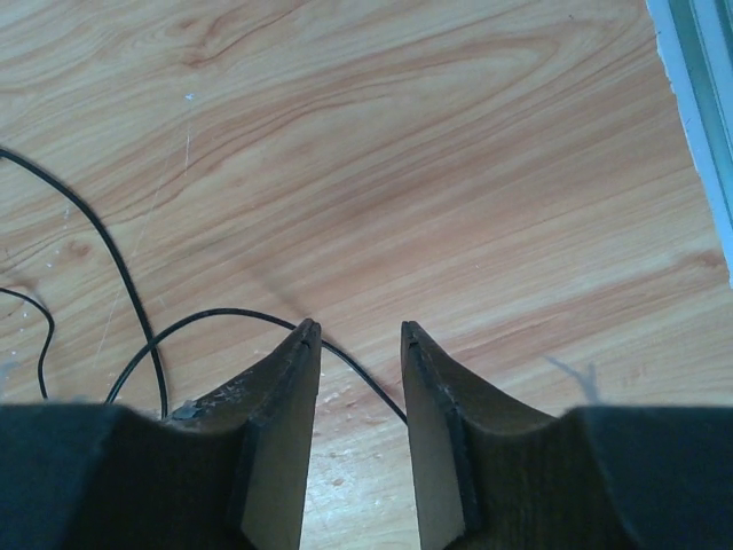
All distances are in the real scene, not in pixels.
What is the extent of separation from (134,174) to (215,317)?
71 millimetres

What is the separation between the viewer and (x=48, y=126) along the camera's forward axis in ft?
0.616

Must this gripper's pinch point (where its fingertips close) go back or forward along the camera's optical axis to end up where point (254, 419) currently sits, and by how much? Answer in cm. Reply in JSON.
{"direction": "back", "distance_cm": 8.1}

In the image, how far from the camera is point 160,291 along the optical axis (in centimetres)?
19.9

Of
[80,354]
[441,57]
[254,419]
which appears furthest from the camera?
[80,354]

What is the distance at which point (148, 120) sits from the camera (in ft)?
0.614

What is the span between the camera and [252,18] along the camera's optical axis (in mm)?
180

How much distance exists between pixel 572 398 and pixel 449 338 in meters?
0.065

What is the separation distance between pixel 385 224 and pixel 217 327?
0.089 metres

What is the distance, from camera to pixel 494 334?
0.201 meters

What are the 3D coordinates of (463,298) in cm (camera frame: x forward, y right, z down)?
(19.9, 4.5, 1.2)

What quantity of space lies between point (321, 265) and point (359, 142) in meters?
0.055

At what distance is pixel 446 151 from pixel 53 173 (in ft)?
0.557

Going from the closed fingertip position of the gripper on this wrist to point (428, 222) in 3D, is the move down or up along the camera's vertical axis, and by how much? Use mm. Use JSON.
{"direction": "up", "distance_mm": 41}

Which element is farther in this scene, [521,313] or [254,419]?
[521,313]

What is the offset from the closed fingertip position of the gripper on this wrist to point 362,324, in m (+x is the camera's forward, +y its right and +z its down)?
(0.052, 0.006, 0.004)

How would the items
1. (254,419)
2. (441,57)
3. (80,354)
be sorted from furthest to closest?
(80,354)
(441,57)
(254,419)

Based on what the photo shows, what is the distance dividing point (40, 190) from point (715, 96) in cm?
30.6

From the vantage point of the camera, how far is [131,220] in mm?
194

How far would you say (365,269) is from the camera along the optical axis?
19.7 cm

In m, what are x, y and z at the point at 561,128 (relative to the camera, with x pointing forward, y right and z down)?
(0.187, 0.084, -0.060)

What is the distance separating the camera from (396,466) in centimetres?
21.2

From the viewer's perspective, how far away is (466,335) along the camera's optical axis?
7.93 inches

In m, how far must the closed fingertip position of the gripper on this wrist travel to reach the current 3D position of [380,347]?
0.057

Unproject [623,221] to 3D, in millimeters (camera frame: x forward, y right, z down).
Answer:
(193, 114, -22)

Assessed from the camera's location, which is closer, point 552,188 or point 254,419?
point 254,419
